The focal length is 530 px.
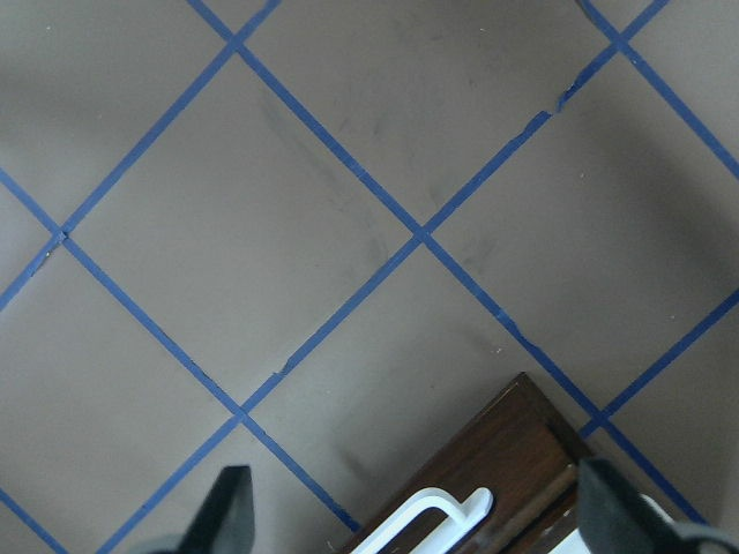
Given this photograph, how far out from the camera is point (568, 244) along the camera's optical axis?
48.4 cm

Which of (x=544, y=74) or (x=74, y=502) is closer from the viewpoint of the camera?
(x=544, y=74)

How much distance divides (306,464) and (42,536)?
28.6 cm

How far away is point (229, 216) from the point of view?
0.49 metres

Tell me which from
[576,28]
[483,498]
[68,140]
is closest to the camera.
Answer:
[483,498]

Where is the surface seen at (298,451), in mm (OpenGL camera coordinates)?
(-75, -172, -516)

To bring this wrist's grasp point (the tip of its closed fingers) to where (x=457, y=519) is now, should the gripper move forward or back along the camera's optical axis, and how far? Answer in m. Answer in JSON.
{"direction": "forward", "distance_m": 0.180}

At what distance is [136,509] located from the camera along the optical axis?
0.53 metres

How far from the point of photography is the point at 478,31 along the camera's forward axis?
46.8 cm

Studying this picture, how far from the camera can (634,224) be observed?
0.48 m

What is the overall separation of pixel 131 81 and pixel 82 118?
0.06m

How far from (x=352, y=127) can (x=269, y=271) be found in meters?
0.15

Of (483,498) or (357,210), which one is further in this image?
(357,210)

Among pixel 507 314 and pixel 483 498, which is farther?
pixel 507 314

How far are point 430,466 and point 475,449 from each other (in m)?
0.07

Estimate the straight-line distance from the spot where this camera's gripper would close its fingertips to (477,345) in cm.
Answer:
34.8

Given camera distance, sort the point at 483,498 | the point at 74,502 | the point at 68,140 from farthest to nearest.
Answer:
the point at 74,502, the point at 68,140, the point at 483,498

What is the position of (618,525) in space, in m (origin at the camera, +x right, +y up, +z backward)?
(0.055, -0.058, -0.121)

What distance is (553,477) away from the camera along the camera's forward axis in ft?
1.00

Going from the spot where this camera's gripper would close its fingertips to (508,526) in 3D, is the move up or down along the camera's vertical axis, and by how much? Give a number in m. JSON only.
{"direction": "down", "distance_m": 0.086}

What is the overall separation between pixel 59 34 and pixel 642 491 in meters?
0.69

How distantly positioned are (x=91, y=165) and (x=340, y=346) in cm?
28.7

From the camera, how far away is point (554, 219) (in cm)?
48.2

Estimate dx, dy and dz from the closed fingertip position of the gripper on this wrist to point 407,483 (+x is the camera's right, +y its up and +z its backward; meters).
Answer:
(0.019, -0.139, -0.348)

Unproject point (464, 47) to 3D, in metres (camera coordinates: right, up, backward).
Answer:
(0.078, 0.199, -0.470)

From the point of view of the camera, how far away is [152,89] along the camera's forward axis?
487 millimetres

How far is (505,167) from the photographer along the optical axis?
0.48m
